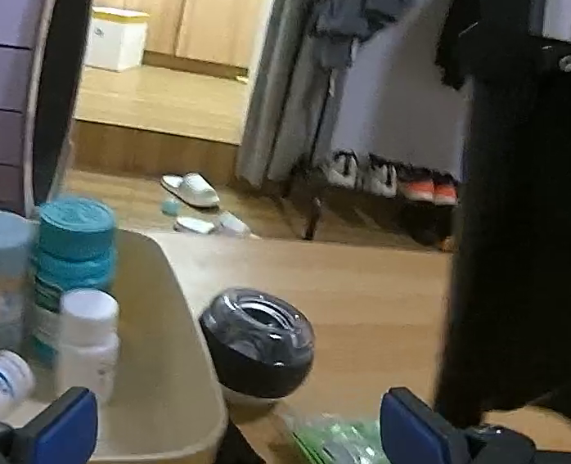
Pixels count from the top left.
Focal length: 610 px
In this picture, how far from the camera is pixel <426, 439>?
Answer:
11.2 cm.
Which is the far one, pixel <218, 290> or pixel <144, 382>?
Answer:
Pixel <218, 290>.
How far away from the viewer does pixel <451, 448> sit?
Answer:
10.4 cm.
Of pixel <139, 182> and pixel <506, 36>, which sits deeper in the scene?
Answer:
Pixel <139, 182>.
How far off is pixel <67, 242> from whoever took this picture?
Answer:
30.1 cm.
